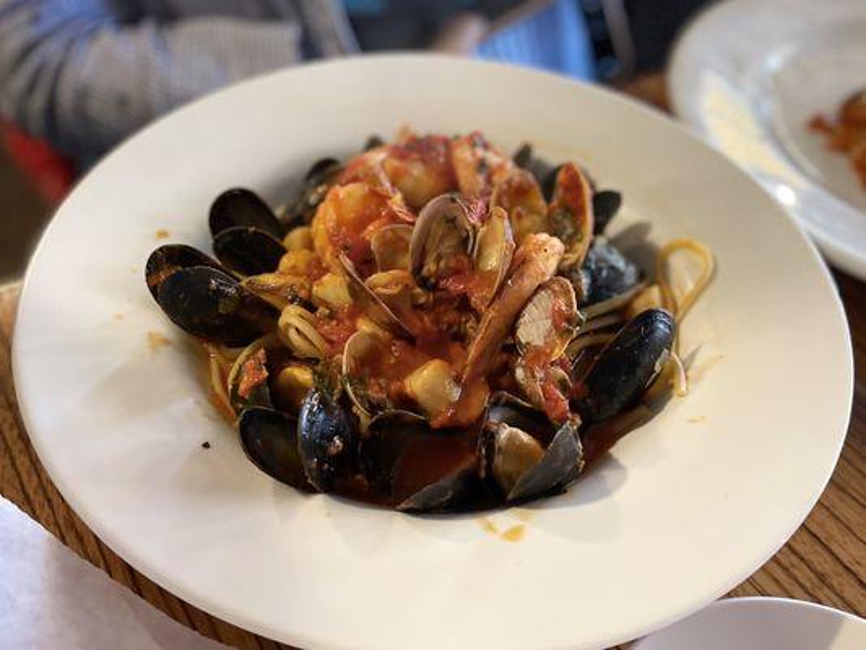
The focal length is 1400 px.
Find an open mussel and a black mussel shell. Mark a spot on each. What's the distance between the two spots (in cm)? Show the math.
Open mussel: pixel (215, 306), depth ≈ 52.9 cm
Black mussel shell: pixel (423, 465), depth ≈ 50.3 cm
Difference across the image ≈ 9.8 cm
Depth difference = 52.9 − 50.3 = 2.6 cm
Distance = √(difference across the image² + depth difference²) = √(9.8² + 2.6²) = 10.1 cm
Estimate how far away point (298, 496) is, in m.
0.480
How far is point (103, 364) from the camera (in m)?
0.510
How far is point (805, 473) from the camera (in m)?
0.480
